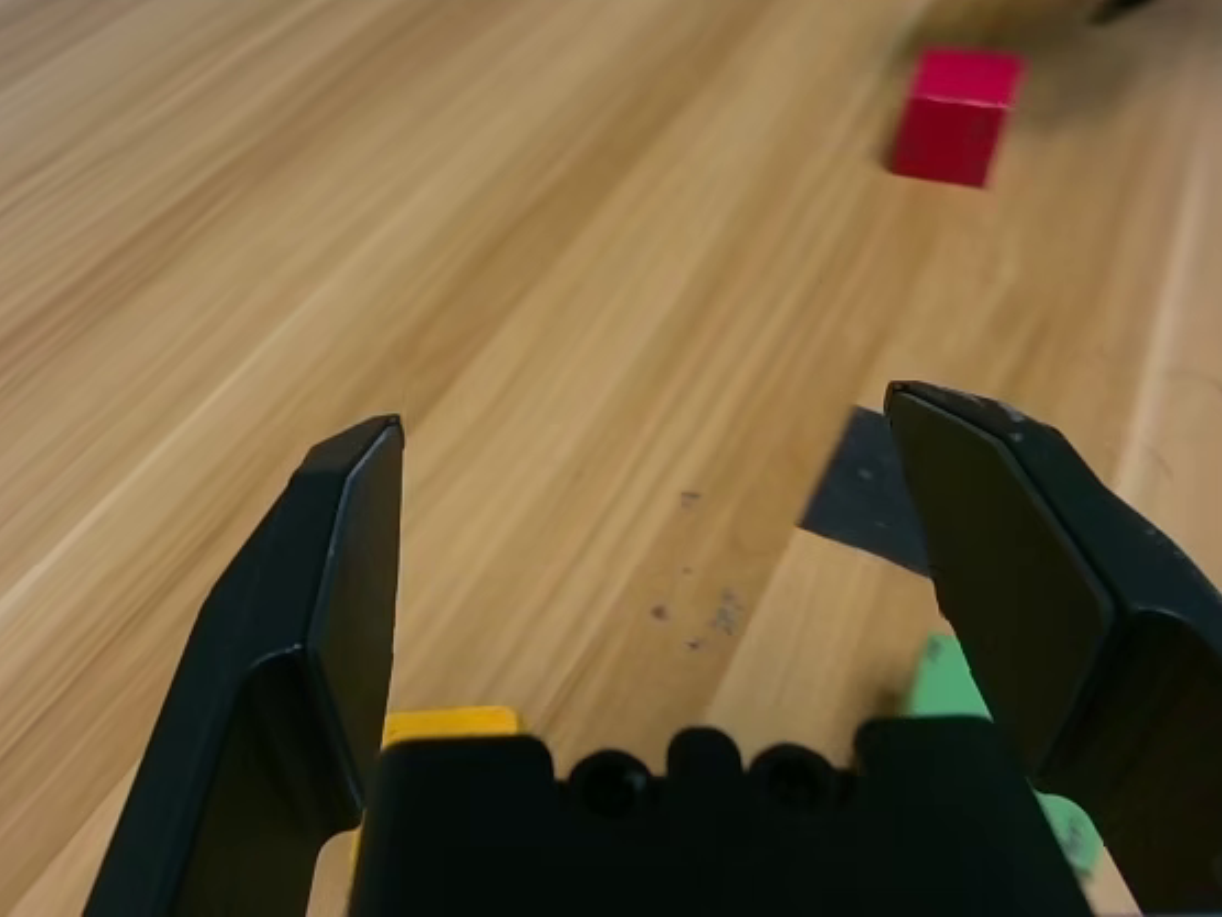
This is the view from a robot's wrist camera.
The red block near [963, 91] is approximately 37 mm in width.
Comparing the green block near [943, 691] and the red block near [963, 91], the smaller distance from the camera belongs to the green block.
